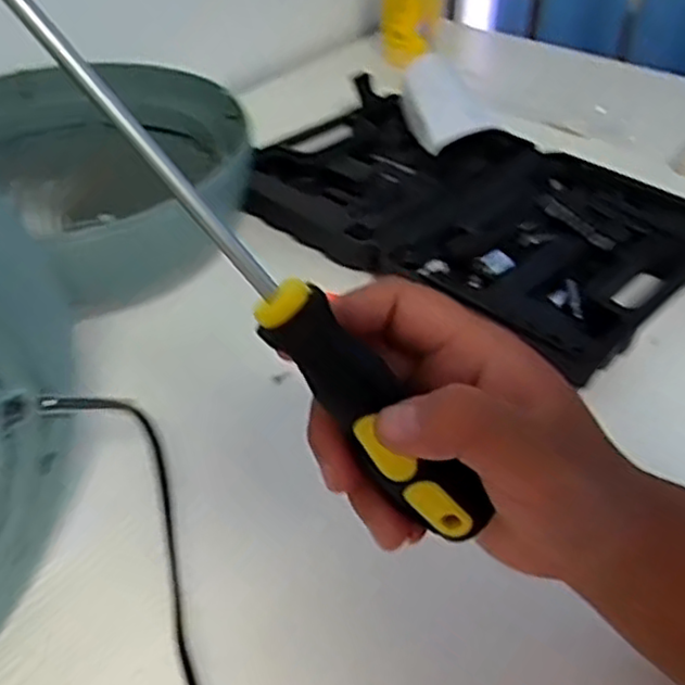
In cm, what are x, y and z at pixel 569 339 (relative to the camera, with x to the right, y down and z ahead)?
(13.7, -0.2, 45.1)

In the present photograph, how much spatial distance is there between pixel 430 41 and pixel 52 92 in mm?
442

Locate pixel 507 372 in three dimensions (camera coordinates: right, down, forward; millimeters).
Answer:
(51, 9, 229)

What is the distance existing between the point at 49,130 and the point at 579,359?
45.0 cm

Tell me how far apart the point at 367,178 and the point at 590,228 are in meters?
0.181

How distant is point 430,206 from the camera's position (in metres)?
0.575

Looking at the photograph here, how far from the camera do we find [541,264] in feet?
1.795

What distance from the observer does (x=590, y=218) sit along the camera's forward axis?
1.774 feet

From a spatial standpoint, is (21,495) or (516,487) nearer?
(516,487)

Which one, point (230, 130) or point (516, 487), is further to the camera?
point (230, 130)

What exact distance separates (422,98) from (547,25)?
665 mm

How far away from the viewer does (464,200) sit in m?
0.589

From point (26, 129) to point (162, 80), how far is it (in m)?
0.122

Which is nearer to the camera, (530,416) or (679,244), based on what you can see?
(530,416)

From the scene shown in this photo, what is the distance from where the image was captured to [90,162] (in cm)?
62.4

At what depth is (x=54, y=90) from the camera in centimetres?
60.7

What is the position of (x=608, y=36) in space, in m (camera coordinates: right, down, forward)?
(0.399, -0.459, 1.134)

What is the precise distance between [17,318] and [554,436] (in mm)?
201

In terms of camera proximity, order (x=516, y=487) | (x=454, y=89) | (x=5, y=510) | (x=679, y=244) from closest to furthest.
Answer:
1. (x=516, y=487)
2. (x=5, y=510)
3. (x=679, y=244)
4. (x=454, y=89)

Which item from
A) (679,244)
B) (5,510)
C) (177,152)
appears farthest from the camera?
(177,152)

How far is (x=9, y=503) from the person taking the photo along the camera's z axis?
298 millimetres

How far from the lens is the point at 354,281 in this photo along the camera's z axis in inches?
21.31

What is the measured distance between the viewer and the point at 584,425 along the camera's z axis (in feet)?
0.767
